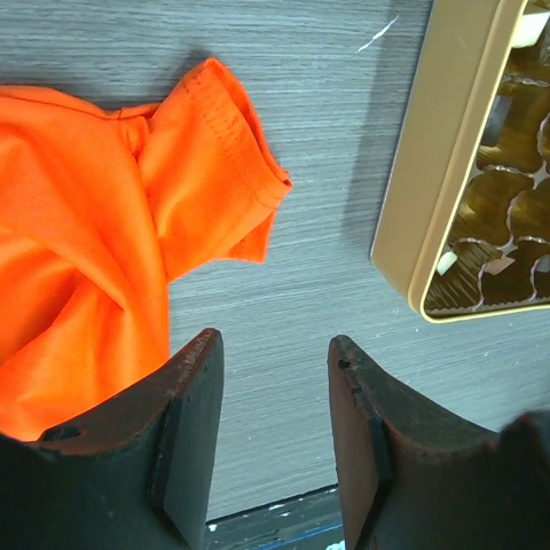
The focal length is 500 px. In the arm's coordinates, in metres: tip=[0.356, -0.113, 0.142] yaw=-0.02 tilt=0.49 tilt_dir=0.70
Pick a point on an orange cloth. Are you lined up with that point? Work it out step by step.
Orange cloth: at (9, 211)
Spot straight below the gripper: (193, 207)
Gap right in the picture ≈ -0.075 m
Gap up in the picture ≈ 0.012 m
Picture right, in the arm's axes = (cos(yaw), sin(yaw)) = (cos(-0.02), sin(-0.02)) = (1.000, -0.020)
Picture up, in the arm's axes = (-sin(yaw), cos(yaw)) = (0.020, 1.000)
Move = gap right * picture right + gap up * picture up = -0.075 * (1.000, -0.020) + 0.012 * (0.020, 1.000) = (-0.075, 0.013) m
Target = tip + move = (0.356, -0.113) + (-0.075, 0.013) = (0.281, -0.100) m
Length of the move = sqrt((-0.075)^2 + 0.013^2) = 0.076 m
Lined up (within 0.02 m)? 0.076 >= 0.02, so no
